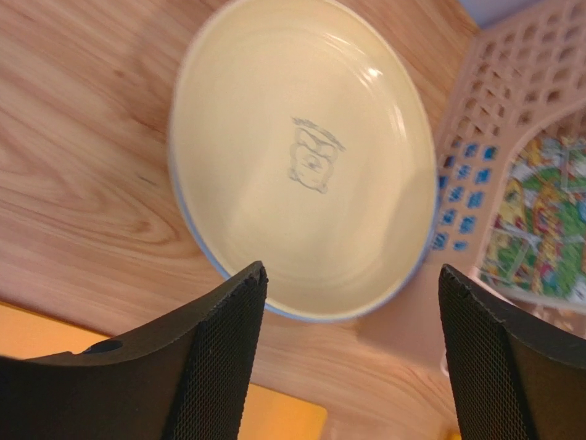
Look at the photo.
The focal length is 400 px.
Would the right arm have the shorter reach to the organizer @ x=546, y=70, if arms stood at the photo's left and right edges? Answer in JSON. Answer: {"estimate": "yes"}
Moving the organizer @ x=546, y=70 the least distance sideways to touch a side border, which border, left or right, would it touch? Answer in JSON. Answer: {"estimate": "right"}
